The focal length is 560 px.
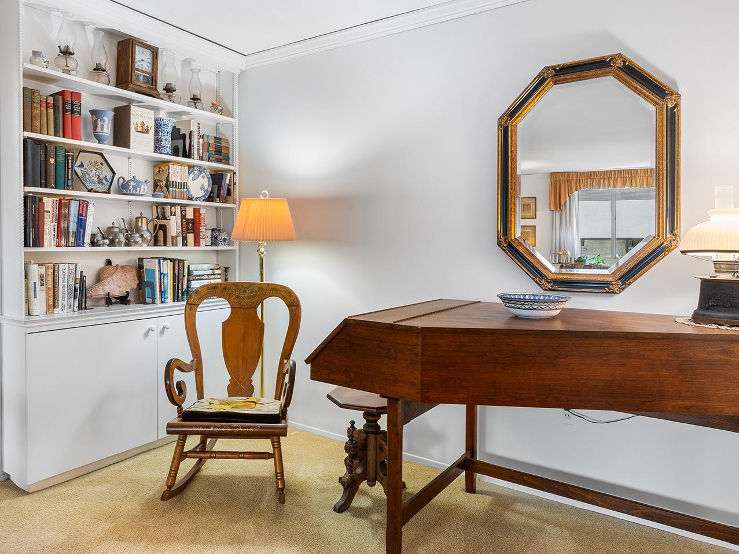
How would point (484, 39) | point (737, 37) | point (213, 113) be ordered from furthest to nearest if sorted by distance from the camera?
point (213, 113) > point (484, 39) > point (737, 37)

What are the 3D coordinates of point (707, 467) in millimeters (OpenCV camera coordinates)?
(1384, 792, 2595)

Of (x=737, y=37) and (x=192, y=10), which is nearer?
(x=737, y=37)

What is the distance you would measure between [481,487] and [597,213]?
147cm

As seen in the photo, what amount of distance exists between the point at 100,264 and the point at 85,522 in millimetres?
1419

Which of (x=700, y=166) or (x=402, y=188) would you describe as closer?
(x=700, y=166)

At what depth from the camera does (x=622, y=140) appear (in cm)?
266

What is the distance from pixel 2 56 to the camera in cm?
253

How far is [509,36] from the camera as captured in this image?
291 centimetres

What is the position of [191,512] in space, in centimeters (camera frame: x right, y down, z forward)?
(-82, 107, 250)

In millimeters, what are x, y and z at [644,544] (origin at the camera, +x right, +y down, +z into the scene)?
(1118, 1107, 2551)

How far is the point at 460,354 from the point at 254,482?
1.46 metres

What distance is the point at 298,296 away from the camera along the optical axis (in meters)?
3.68

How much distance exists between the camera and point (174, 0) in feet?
9.35

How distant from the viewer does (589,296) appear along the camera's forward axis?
110 inches

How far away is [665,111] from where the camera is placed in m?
2.58

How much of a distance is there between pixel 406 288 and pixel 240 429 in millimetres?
1234

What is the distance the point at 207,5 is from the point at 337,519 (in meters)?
2.70

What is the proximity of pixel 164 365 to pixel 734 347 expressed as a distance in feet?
8.87

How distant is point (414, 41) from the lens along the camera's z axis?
3.17 metres

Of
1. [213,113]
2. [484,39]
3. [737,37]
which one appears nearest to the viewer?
[737,37]

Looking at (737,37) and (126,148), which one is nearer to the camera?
(737,37)

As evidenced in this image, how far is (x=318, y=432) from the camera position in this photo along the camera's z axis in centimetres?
364
